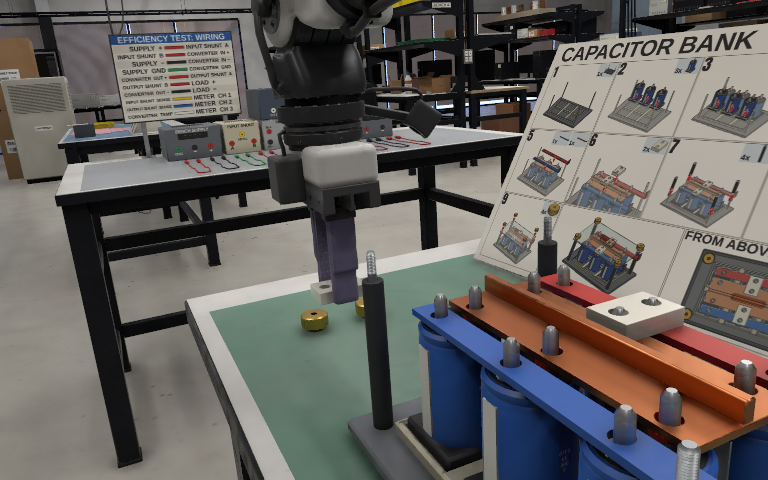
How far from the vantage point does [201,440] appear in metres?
1.867

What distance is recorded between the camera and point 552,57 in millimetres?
9543

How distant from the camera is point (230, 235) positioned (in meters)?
4.377

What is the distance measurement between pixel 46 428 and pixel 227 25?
508.42 inches

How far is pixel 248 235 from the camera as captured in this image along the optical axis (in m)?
4.342

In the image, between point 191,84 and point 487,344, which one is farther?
point 191,84

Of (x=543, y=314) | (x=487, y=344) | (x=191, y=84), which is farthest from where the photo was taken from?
(x=191, y=84)

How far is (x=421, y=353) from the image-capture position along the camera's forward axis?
35.1cm

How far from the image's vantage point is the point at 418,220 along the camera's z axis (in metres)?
4.437

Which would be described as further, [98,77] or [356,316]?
[98,77]

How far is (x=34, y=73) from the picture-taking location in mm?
8121

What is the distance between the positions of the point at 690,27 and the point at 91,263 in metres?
9.046

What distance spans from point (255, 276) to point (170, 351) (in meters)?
0.951

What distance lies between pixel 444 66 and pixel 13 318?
19.423 ft

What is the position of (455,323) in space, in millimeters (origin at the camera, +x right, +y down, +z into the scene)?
(41, 48, 335)

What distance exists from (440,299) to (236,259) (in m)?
3.565

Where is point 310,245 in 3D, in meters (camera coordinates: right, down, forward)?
(-0.498, 0.037, 3.969)

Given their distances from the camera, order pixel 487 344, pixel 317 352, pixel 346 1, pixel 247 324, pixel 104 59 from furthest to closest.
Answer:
pixel 104 59 > pixel 247 324 > pixel 317 352 > pixel 346 1 > pixel 487 344

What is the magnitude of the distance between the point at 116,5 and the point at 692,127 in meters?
14.108

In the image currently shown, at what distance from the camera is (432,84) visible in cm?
635.1

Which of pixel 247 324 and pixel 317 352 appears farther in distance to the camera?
pixel 247 324

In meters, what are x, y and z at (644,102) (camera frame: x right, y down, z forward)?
(0.279, -0.148, 0.628)

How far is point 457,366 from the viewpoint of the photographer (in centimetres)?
33.6
